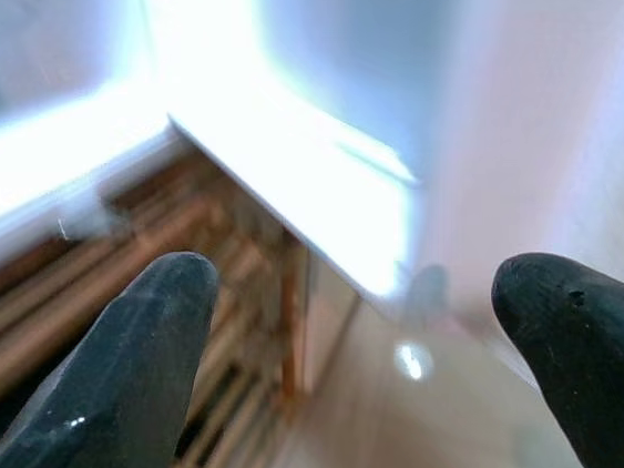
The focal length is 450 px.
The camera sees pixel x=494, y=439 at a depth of 0.837 metres.
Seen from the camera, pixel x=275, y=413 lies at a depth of 0.821 metres.
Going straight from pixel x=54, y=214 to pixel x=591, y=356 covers 0.344 metres.
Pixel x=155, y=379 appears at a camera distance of 0.068 metres.
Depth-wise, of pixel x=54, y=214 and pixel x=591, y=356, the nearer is pixel x=591, y=356.
